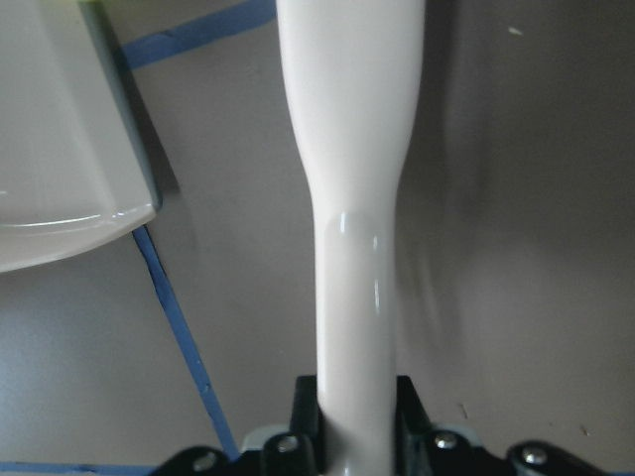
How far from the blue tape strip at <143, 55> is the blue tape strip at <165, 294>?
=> 11.6 cm
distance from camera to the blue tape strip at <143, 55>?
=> 19.1 cm
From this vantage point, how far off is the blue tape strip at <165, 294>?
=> 23.7 cm
